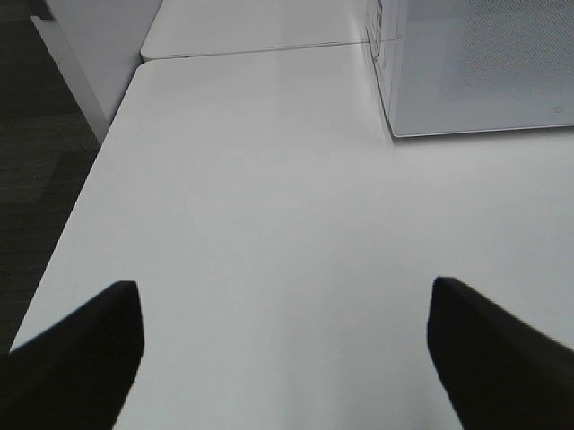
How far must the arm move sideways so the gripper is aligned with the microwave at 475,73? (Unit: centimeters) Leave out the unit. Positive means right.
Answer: 18.8
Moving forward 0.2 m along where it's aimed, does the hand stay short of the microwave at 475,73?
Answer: yes
